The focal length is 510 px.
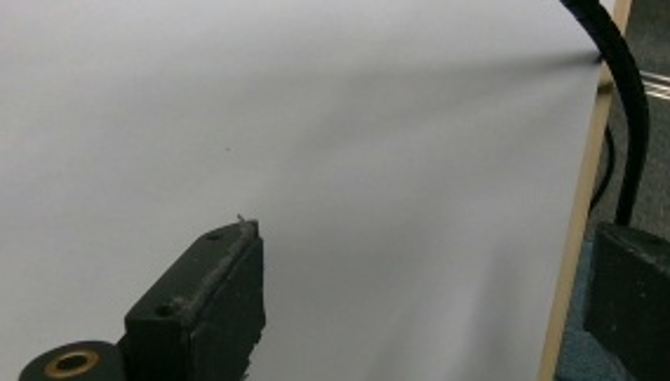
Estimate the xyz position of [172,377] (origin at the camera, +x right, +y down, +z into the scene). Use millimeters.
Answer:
(-22, 26, 70)

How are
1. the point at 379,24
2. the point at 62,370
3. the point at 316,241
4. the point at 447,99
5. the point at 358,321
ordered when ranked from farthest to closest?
the point at 379,24
the point at 447,99
the point at 316,241
the point at 358,321
the point at 62,370

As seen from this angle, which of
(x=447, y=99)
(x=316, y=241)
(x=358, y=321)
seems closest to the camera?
(x=358, y=321)

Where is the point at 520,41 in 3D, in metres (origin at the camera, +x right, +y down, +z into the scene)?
(0.088, -0.071, 0.239)

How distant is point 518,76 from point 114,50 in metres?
0.187

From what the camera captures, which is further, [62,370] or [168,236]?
[168,236]

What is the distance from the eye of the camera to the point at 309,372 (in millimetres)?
143

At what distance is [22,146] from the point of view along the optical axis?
8.39 inches

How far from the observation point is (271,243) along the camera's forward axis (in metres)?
0.173

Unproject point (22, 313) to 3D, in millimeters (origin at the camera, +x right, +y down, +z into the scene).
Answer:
(-96, 38, 163)

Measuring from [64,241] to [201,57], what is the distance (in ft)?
0.348

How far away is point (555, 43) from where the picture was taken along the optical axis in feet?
0.777

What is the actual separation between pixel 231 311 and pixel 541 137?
0.156m

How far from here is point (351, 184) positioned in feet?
0.616

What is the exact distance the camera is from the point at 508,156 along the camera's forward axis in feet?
0.628

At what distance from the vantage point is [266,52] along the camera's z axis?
9.62 inches

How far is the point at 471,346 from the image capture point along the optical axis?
0.144 metres

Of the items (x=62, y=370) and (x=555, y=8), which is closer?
(x=62, y=370)

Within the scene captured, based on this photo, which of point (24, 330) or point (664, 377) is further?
point (24, 330)

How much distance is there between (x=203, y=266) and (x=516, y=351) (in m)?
0.099

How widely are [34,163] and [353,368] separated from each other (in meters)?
0.149

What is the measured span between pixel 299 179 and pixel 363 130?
0.035 meters

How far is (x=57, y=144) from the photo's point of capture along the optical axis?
21.3 centimetres
